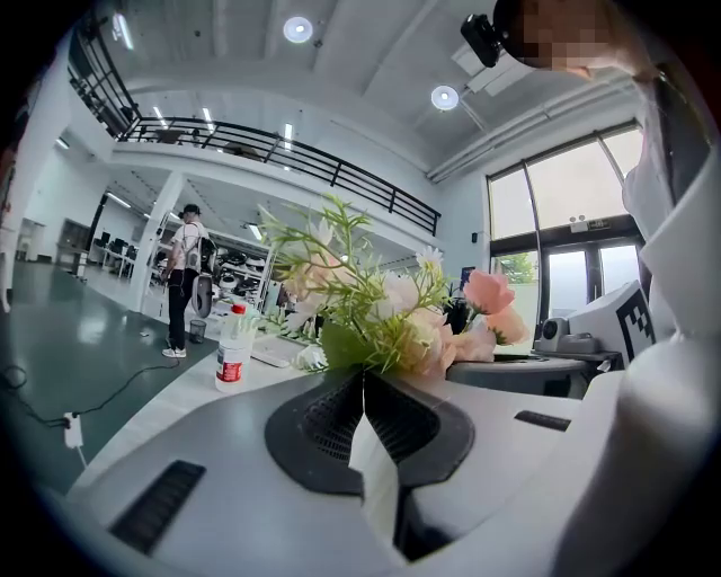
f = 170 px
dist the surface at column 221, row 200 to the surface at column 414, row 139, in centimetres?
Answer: About 508.9 cm.
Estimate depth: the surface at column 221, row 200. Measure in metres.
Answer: It's roughly 2.865 m from the lens.
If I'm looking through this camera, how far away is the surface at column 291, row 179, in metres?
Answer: 2.404 m from the camera.
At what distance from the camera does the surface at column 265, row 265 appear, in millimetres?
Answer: Close to 2410 mm.
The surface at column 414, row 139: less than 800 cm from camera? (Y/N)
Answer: Y
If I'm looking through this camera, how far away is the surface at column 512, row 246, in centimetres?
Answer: 244.4 cm.
